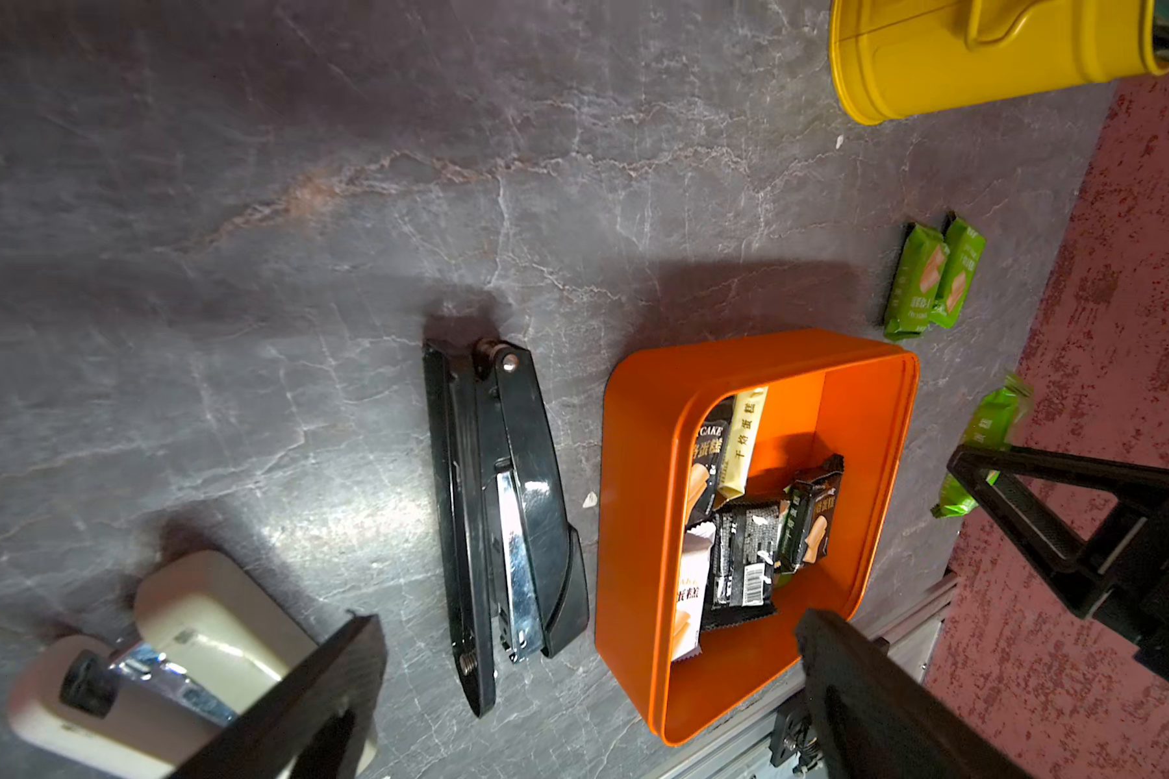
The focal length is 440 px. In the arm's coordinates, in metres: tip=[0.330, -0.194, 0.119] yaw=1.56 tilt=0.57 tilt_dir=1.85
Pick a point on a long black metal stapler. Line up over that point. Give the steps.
Long black metal stapler: at (513, 563)
Going straight down, the gripper lands at: (482, 480)
Error right in the picture ≈ 0.012 m
Error up in the picture ≈ -0.046 m
Picture right, in the arm's axes = (cos(yaw), sin(yaw)) = (cos(1.56), sin(1.56)) = (0.011, 1.000)
Picture up, in the arm's axes = (-sin(yaw), cos(yaw)) = (-1.000, 0.011)
Move = error right × picture right + error up × picture up = 0.012 × (0.011, 1.000) + (-0.046) × (-1.000, 0.011) = (0.046, 0.011) m
Goal = tip + move = (0.330, -0.194) + (0.046, 0.011) = (0.376, -0.183) m
Distance to move = √(0.046² + 0.011²) = 0.047 m
Lined up already (within 0.02 m)? 0.047 ≥ 0.02, so no
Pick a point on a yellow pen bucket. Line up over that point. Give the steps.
Yellow pen bucket: at (919, 55)
Going straight down, the gripper lands at: (482, 480)
Error right in the picture ≈ 0.215 m
Error up in the picture ≈ 0.151 m
Picture right, in the arm's axes = (cos(yaw), sin(yaw)) = (cos(1.56), sin(1.56)) = (0.011, 1.000)
Picture up, in the arm's axes = (-sin(yaw), cos(yaw)) = (-1.000, 0.011)
Move = error right × picture right + error up × picture up = 0.215 × (0.011, 1.000) + 0.151 × (-1.000, 0.011) = (-0.149, 0.217) m
Goal = tip + move = (0.330, -0.194) + (-0.149, 0.217) = (0.181, 0.023) m
Distance to move = √((-0.149)² + 0.217²) = 0.263 m
Lined up already (within 0.02 m)? 0.263 ≥ 0.02, so no
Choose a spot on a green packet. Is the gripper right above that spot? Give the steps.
Green packet: at (1006, 407)
Going straight down, the gripper lands at: (482, 480)
Error right in the picture ≈ 0.277 m
Error up in the picture ≈ -0.009 m (as if seen from straight overhead; perspective puts the point's pixel above the landing spot)
Picture right, in the arm's axes = (cos(yaw), sin(yaw)) = (cos(1.56), sin(1.56)) = (0.011, 1.000)
Picture up, in the arm's axes = (-sin(yaw), cos(yaw)) = (-1.000, 0.011)
Move = error right × picture right + error up × picture up = 0.277 × (0.011, 1.000) + (-0.009) × (-1.000, 0.011) = (0.012, 0.277) m
Goal = tip + move = (0.330, -0.194) + (0.012, 0.277) = (0.342, 0.083) m
Distance to move = √(0.012² + 0.277²) = 0.277 m
Lined up (within 0.02 m)? 0.277 ≥ 0.02, so no
